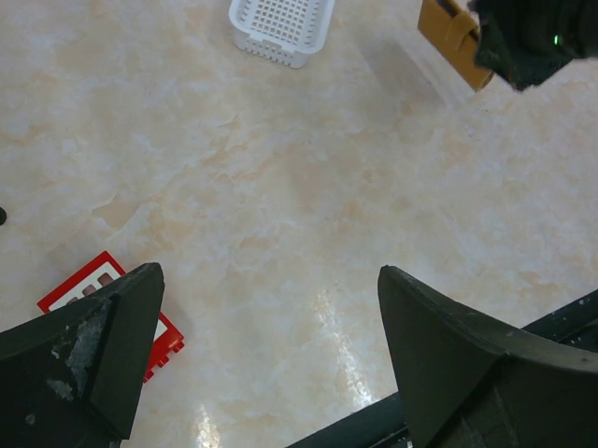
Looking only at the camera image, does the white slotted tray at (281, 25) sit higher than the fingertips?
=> yes
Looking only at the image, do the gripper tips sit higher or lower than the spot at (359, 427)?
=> higher
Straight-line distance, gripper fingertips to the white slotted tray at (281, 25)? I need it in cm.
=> 41.5 cm
